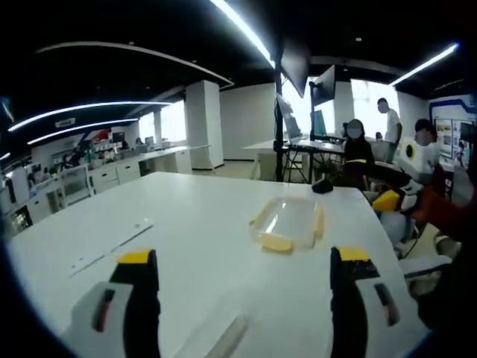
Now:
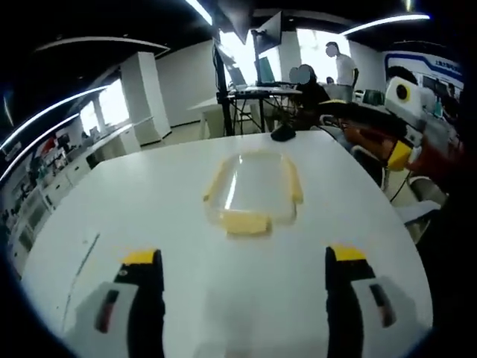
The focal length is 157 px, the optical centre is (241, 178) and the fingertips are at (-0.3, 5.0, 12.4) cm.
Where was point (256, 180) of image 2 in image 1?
[291, 218]
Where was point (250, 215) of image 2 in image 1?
[280, 238]
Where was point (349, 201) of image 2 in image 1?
[357, 243]
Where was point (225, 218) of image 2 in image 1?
[262, 237]
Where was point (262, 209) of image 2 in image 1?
[290, 236]
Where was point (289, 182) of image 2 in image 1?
[315, 222]
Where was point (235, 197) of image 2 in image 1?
[274, 227]
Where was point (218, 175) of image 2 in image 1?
[263, 209]
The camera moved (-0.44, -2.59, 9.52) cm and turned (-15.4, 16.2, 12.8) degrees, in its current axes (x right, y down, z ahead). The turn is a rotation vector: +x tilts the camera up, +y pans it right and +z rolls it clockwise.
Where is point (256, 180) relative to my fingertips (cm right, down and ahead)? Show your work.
In image 1: (291, 218)
Lens distortion: too large to triangulate
Depth ≈ 29.8 cm
Right of the camera ≈ 2.7 cm
Down from the camera ≈ 0.5 cm
Offset = (right, down, depth) - fingertips = (2.7, 0.5, 29.8) - (-0.3, 5.0, 12.4) = (3.0, -4.5, 17.4) cm
Between the fingers? no
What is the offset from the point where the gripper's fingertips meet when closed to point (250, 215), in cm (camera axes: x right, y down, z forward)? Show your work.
In image 1: (280, 238)
Lens distortion: too large to triangulate
Depth ≈ 20.8 cm
Right of the camera ≈ 1.2 cm
Down from the camera ≈ 5.1 cm
Offset = (right, down, depth) - fingertips = (1.2, 5.1, 20.8) - (-0.3, 5.0, 12.4) = (1.5, 0.1, 8.4) cm
Between the fingers? no
